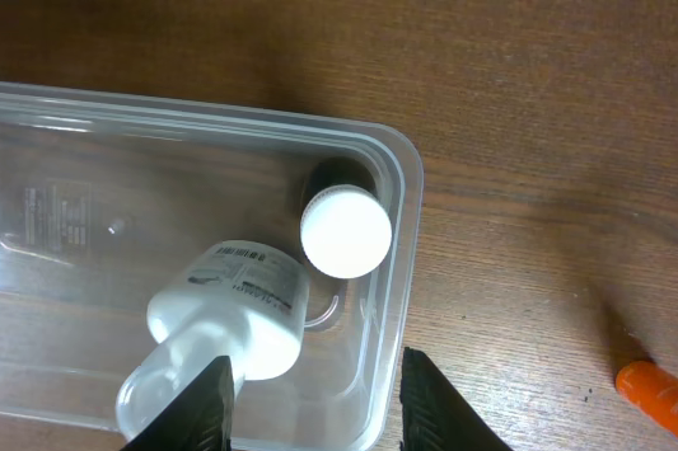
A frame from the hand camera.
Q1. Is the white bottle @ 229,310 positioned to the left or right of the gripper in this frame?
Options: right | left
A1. left

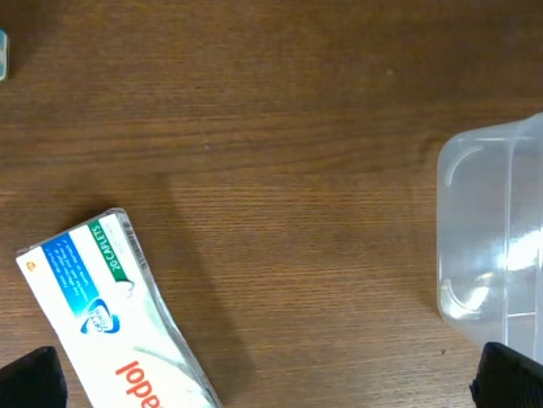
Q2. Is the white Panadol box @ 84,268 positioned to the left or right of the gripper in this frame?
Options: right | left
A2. left

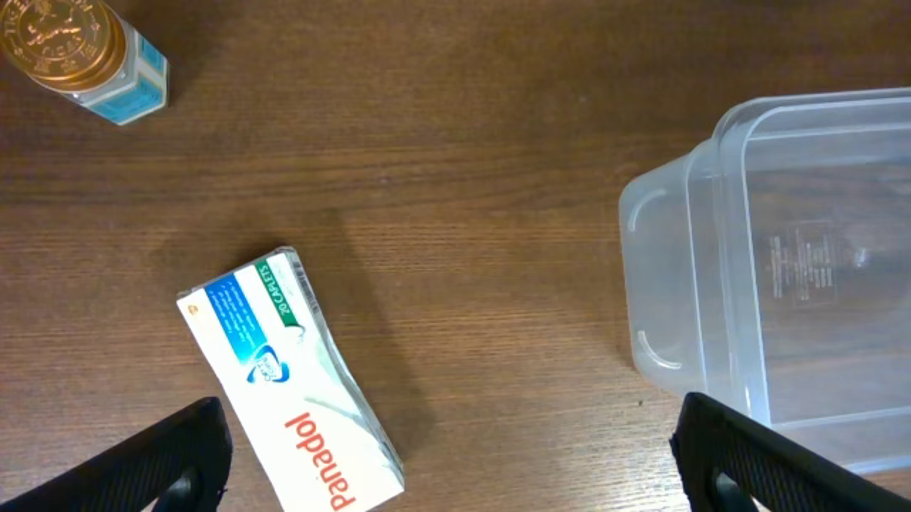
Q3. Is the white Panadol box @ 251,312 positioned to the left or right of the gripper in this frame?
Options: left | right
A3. left

